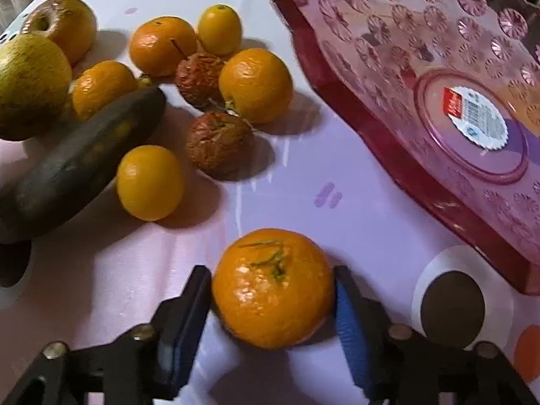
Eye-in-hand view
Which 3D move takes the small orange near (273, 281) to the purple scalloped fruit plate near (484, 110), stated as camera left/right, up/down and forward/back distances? right 15.1 cm, up 8.7 cm, forward 7.7 cm
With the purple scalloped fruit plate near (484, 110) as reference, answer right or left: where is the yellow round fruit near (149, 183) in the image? left
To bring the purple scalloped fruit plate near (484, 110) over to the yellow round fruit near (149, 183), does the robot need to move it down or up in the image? down
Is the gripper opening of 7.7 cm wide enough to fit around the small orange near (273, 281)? yes
